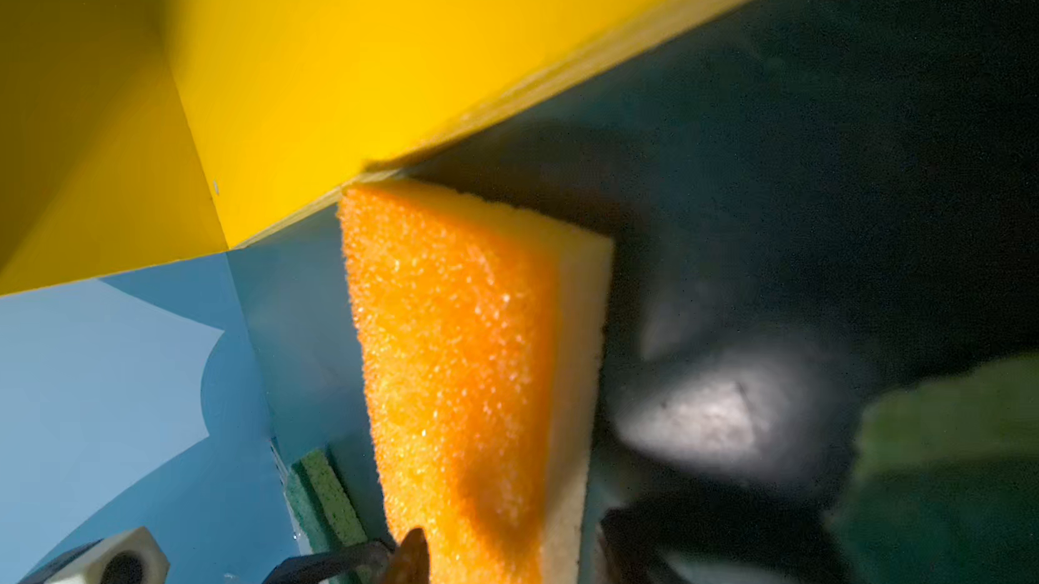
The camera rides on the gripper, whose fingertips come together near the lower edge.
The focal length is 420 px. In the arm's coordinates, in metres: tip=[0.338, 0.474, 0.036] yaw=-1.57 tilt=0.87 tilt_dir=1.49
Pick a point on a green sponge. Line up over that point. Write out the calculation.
Green sponge: pixel (964, 523)
Spot straight below the gripper: (499, 544)
Gap right in the image ≈ 0.059 m
Gap up in the image ≈ 0.044 m
Image right, in the arm's axes = (cos(yaw), sin(yaw)) = (cos(-1.57), sin(-1.57)) = (0.001, -1.000)
Image up, in the arm's axes = (-sin(yaw), cos(yaw)) = (1.000, 0.001)
Move = gap right * image right + gap up * image up = 0.059 * (0.001, -1.000) + 0.044 * (1.000, 0.001) = (0.044, -0.059) m
Target = tip + move = (0.338, 0.474) + (0.044, -0.059) = (0.382, 0.415) m
Distance to move = sqrt(0.044^2 + (-0.059)^2) = 0.074 m
Already lined up (within 0.02 m)? 0.074 >= 0.02, so no
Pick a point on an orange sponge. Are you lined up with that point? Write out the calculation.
Orange sponge: pixel (477, 281)
Spot straight below the gripper: (499, 544)
Gap right in the image ≈ 0.000 m
Gap up in the image ≈ 0.060 m
Image right, in the arm's axes = (cos(yaw), sin(yaw)) = (cos(-1.57), sin(-1.57)) = (0.001, -1.000)
Image up, in the arm's axes = (-sin(yaw), cos(yaw)) = (1.000, 0.001)
Move = gap right * image right + gap up * image up = 0.000 * (0.001, -1.000) + 0.060 * (1.000, 0.001) = (0.060, 0.000) m
Target = tip + move = (0.338, 0.474) + (0.060, 0.000) = (0.398, 0.474) m
Distance to move = sqrt(0.060^2 + 0.000^2) = 0.060 m
Lined up (within 0.02 m)? 0.060 >= 0.02, so no
